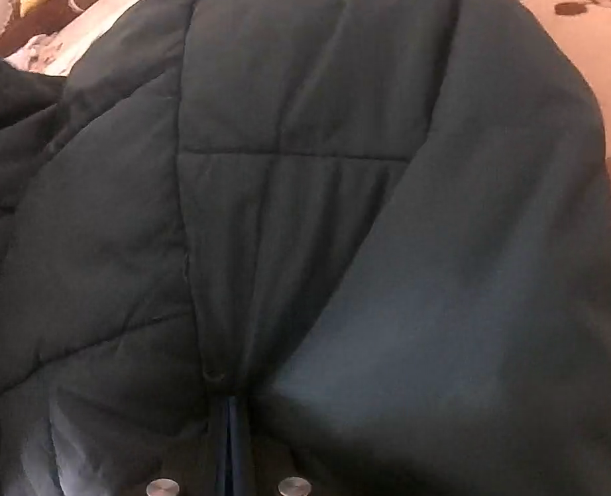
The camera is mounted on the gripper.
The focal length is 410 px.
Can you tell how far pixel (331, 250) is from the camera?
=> 12.0cm
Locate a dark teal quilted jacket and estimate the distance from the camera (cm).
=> (292, 175), 12.8cm
